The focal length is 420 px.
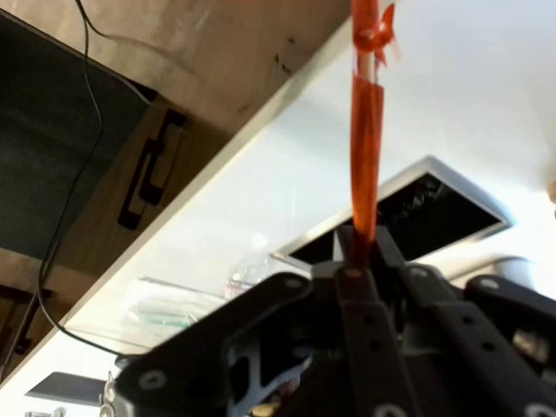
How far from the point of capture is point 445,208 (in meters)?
0.515

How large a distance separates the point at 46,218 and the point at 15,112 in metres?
0.768

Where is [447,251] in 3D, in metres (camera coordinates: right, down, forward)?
(0.236, 0.059, 0.589)

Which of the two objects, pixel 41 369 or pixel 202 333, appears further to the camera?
pixel 41 369

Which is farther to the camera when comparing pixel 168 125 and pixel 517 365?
pixel 168 125

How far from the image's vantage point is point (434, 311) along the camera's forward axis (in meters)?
0.100

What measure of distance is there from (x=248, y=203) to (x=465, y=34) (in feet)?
0.982

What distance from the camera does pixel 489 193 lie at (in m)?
0.486

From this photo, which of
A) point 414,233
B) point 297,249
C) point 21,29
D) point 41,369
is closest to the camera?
point 414,233

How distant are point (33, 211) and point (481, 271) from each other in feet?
7.737

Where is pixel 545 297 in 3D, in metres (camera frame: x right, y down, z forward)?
(0.071, 0.024, 0.111)

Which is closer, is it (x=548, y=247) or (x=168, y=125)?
(x=548, y=247)

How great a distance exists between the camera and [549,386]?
7.5cm

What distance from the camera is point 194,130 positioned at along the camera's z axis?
83.8 cm

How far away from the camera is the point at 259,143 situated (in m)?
0.444

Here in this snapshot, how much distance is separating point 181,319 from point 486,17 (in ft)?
2.389

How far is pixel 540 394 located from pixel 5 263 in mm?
3344

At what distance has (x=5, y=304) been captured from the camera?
9.871 ft

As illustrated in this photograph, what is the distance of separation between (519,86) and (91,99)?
167.8 cm

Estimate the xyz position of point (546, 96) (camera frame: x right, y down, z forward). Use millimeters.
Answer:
(238, -100, 375)

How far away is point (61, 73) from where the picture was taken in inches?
64.19

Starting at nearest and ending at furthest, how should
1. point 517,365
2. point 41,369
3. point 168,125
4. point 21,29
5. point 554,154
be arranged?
point 517,365, point 554,154, point 168,125, point 41,369, point 21,29

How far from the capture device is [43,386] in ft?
4.749
